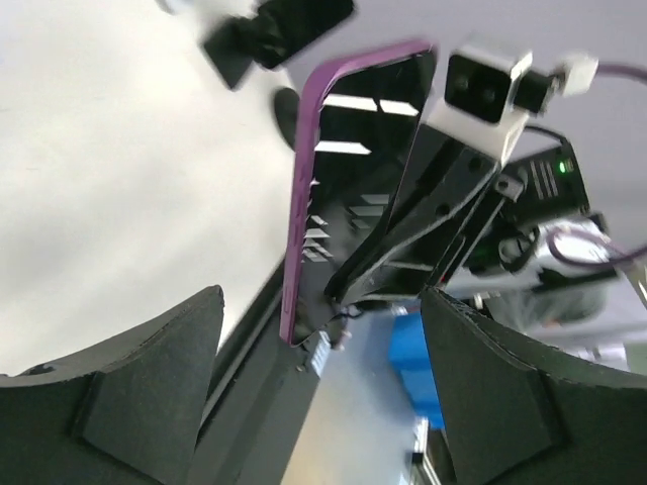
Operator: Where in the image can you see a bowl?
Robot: bowl not visible
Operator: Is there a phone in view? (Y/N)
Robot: Y
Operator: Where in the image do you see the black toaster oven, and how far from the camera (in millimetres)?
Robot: no black toaster oven in view
